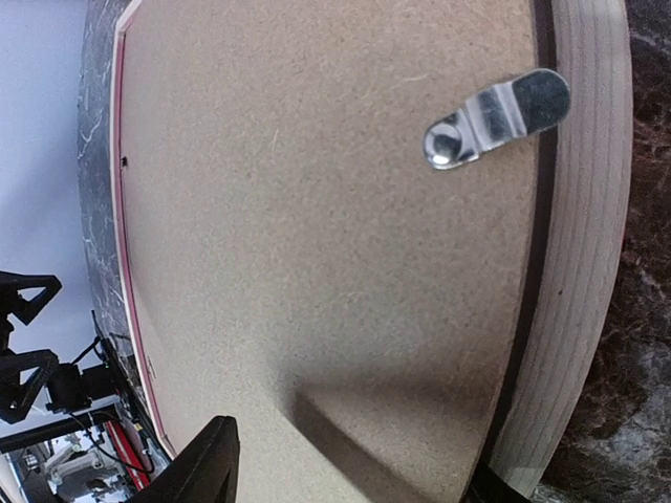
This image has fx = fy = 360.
the small metal turn clip left/right from fingers (inches; positive means right) = 1.3
Vertical direction from the tool axis to the small metal turn clip in wrist view = up
